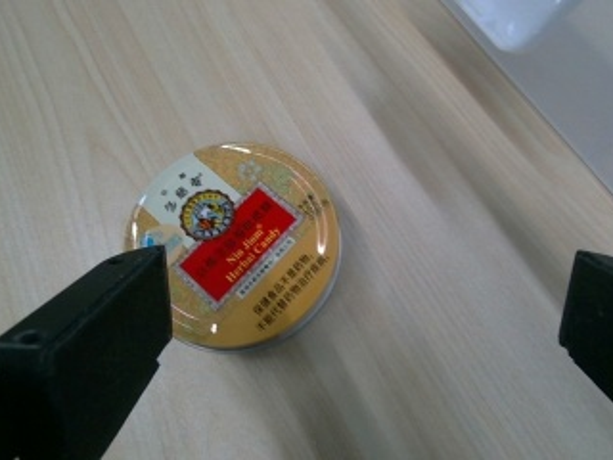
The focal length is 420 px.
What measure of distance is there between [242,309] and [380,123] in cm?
9.6

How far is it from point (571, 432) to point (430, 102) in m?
0.132

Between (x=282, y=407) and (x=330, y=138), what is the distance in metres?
0.104

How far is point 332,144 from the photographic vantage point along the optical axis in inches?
6.74

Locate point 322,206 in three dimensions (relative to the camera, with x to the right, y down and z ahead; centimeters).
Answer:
(0.6, -0.8, 13.8)

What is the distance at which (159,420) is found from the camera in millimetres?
140

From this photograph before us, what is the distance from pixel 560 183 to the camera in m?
0.159

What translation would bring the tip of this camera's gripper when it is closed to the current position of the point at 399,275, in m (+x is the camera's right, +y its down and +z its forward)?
(0.021, 0.010, 0.039)

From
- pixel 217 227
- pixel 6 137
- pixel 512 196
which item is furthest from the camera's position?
pixel 6 137

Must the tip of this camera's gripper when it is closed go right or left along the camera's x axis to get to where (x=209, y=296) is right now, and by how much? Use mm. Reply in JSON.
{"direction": "left", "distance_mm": 43}

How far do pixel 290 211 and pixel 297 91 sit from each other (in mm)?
70

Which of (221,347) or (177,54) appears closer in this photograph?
(221,347)

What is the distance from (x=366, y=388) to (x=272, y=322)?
0.042m

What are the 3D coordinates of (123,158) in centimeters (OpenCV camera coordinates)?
(-7.6, -3.0, 17.6)

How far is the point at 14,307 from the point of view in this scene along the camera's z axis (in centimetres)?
15.7

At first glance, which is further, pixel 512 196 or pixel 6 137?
pixel 6 137

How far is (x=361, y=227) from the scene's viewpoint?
15.8cm

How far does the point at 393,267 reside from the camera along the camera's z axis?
6.00 inches

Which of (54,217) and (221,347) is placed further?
(54,217)

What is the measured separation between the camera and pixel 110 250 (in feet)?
0.532

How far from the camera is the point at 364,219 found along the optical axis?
0.523ft

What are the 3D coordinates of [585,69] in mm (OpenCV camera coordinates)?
(122, -70, 176)

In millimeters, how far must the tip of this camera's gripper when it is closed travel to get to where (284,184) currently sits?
42

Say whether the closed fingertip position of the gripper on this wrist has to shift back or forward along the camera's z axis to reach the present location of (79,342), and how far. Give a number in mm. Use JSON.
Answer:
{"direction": "back", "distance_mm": 51}

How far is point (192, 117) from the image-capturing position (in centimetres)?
18.0

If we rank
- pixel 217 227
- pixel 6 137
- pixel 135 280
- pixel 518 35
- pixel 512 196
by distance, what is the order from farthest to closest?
pixel 6 137 → pixel 512 196 → pixel 217 227 → pixel 518 35 → pixel 135 280

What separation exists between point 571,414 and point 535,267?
0.050m
